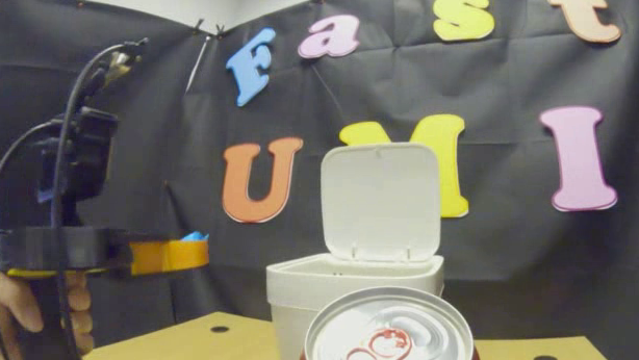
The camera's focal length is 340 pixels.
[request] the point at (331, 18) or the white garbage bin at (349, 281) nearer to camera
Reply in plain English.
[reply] Of the point at (331, 18) and the white garbage bin at (349, 281), the shallower in depth is the white garbage bin at (349, 281).
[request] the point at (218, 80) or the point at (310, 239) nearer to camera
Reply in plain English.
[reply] Of the point at (218, 80) and the point at (310, 239), the shallower in depth is the point at (310, 239).
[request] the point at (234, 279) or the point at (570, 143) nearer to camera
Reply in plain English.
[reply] Of the point at (234, 279) and the point at (570, 143), the shallower in depth is the point at (570, 143).
